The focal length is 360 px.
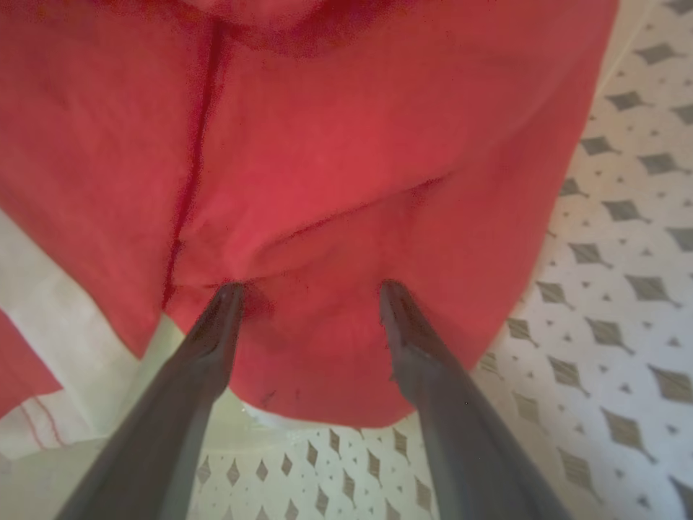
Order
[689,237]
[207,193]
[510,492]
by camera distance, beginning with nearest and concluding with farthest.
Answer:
[510,492], [689,237], [207,193]

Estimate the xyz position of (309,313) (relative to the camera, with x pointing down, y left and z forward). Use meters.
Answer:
(0.018, 0.013, 0.120)

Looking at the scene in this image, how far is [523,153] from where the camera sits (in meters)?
0.09

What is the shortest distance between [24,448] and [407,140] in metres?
0.17

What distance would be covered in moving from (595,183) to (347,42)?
0.07 metres

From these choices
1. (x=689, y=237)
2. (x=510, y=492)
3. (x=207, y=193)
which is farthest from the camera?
(x=207, y=193)

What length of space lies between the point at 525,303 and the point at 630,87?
2.39 inches

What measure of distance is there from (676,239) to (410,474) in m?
0.09

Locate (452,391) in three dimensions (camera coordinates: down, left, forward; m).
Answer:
(0.026, -0.021, 0.073)

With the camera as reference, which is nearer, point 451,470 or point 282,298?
point 451,470

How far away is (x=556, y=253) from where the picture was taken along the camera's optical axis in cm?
9.8

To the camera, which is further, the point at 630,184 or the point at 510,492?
the point at 630,184

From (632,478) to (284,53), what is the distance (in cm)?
12.3

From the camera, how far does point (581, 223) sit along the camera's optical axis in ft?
0.31

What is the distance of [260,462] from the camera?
0.473 ft

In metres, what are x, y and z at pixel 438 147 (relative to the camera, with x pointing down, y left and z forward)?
(-0.028, -0.023, 0.090)

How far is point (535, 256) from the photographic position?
3.94 inches

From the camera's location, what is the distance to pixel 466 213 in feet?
0.33

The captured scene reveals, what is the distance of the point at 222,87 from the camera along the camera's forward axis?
95mm

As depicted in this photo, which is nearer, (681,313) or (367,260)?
(681,313)

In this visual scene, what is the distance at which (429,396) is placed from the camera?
7.6 cm

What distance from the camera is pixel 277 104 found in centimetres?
9.4

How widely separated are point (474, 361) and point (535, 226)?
0.04 meters
